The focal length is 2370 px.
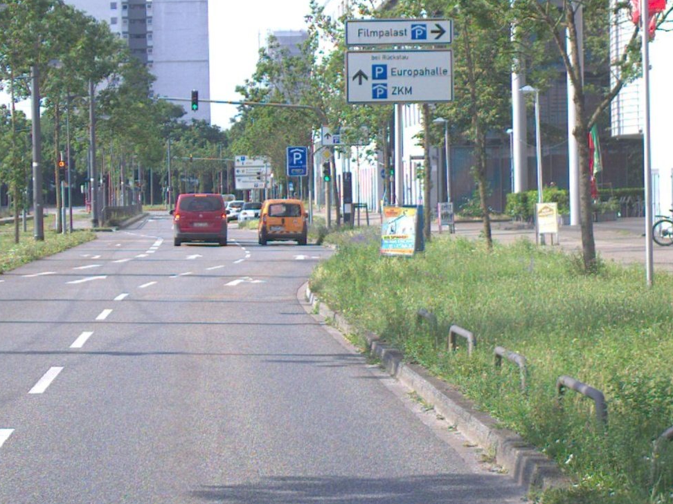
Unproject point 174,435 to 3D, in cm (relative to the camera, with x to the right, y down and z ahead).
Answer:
(-108, 122, 1582)

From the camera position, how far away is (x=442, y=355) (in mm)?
19999

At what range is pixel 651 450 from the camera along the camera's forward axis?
12.4 m

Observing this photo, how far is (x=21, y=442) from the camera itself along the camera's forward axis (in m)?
15.1

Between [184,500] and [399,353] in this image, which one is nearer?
[184,500]

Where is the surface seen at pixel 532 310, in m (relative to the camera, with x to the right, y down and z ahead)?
(2.15, 0.63, 26.16)

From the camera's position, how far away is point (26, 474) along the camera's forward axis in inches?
530

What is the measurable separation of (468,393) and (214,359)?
20.1 feet

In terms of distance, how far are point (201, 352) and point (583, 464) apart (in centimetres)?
1253

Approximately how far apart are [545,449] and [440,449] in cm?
162

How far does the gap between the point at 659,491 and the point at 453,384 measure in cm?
707

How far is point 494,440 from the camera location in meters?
14.9

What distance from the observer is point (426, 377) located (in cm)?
1996

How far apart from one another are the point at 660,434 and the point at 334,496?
6.69ft

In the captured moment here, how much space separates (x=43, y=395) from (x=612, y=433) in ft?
22.1

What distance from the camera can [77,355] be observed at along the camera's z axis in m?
23.8

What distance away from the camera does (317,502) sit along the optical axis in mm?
12479

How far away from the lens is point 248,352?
2476 centimetres

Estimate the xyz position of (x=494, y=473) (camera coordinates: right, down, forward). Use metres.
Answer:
(0.91, 1.27, 13.80)
